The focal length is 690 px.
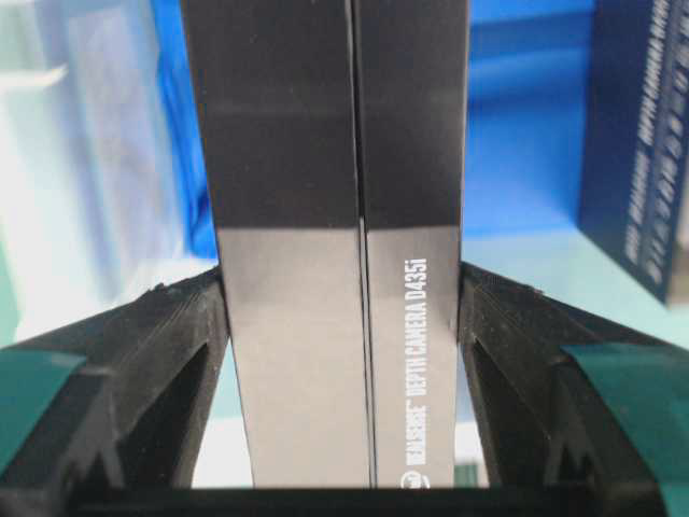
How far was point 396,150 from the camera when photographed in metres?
0.14

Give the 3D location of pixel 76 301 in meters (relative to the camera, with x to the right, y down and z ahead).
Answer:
(-0.069, 0.013, 0.184)

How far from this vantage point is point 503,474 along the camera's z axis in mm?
126

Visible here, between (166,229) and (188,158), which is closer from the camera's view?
(166,229)

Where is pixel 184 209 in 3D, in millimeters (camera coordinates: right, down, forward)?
(-68, -20, 313)

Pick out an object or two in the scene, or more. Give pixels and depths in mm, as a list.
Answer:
- box (339,215): 140 mm

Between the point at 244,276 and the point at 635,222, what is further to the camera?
the point at 635,222

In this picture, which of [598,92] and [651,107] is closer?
[651,107]

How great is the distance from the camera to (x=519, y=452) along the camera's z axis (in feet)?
0.41

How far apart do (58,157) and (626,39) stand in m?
0.23

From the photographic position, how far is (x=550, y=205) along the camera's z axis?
0.34m

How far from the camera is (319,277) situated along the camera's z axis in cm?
14.5

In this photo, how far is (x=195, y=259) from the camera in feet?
1.07

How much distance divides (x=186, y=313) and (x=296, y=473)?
55 mm

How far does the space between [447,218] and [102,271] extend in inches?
4.20

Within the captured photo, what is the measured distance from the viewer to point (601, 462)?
0.284 feet

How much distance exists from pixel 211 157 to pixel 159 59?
0.547 feet

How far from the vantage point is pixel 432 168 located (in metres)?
0.14
